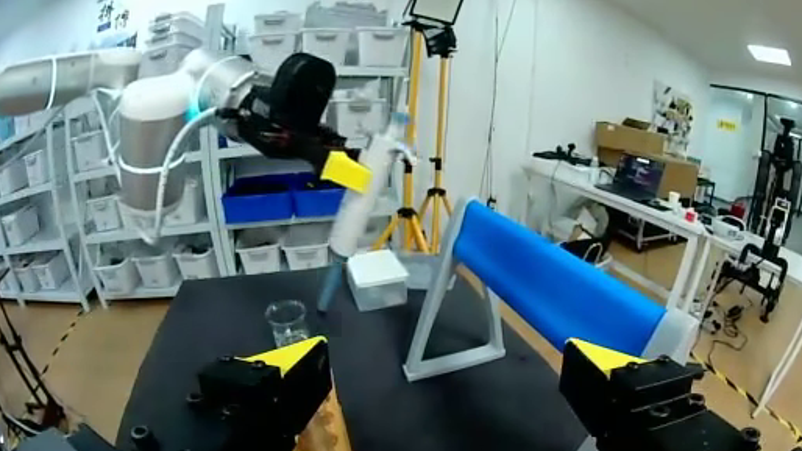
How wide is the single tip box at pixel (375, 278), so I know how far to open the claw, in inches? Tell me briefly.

The breadth of the single tip box at pixel (375, 278) is about 4.6 in.

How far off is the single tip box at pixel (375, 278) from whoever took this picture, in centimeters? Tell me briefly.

Along the camera's viewing axis, the single tip box at pixel (375, 278) is 60.5 cm out.

